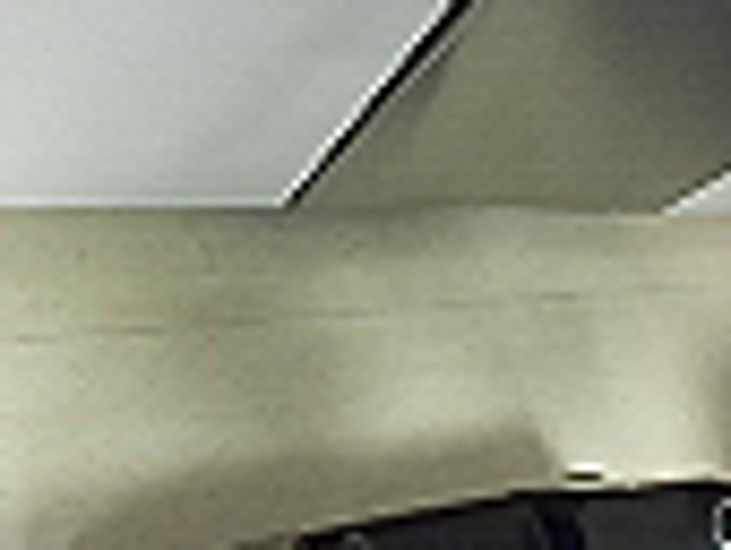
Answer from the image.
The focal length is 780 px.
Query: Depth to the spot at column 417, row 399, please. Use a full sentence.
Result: The spot at column 417, row 399 sits 954 mm from the camera.
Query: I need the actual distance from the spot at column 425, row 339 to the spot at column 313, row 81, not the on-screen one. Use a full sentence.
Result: Taking depth into account, the spot at column 425, row 339 and the spot at column 313, row 81 are 443 mm apart.
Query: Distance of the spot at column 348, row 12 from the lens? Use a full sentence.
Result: From the lens, the spot at column 348, row 12 is about 561 mm away.
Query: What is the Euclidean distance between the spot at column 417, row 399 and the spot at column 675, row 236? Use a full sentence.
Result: In the real scene, the spot at column 417, row 399 and the spot at column 675, row 236 are separated by 630 mm, point to point.
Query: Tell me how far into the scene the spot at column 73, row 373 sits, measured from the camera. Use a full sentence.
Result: The spot at column 73, row 373 lies at roughly 785 mm from the camera.
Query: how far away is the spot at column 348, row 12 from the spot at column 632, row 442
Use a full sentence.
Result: A straight line from the spot at column 632, row 442 to the spot at column 348, row 12 would be 789 mm long.
